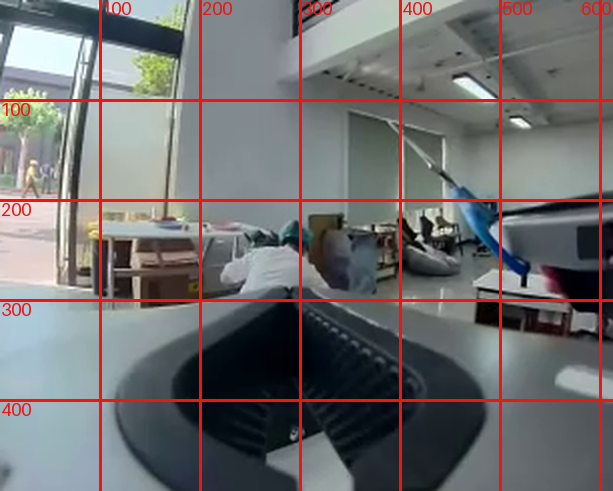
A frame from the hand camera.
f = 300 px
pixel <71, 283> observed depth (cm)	260
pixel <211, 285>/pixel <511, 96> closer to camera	pixel <211, 285>
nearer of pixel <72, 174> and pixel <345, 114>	pixel <72, 174>
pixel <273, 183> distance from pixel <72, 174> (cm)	216
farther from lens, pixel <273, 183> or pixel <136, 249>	pixel <273, 183>
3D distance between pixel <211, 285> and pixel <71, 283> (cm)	143
